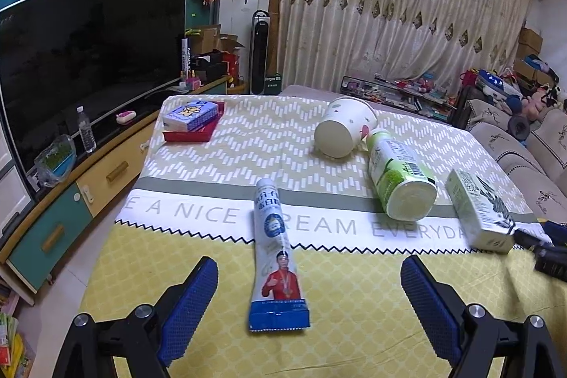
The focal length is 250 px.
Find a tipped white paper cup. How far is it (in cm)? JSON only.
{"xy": [343, 127], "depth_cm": 28.5}
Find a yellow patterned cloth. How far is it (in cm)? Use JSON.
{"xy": [348, 351], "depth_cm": 13.9}
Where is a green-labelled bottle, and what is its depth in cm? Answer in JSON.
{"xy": [400, 175], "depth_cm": 21.1}
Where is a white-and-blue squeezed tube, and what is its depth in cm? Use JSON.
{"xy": [277, 255], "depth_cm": 16.4}
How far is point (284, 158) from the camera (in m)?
0.300
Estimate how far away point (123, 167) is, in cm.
102.3
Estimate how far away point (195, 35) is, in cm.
145.5
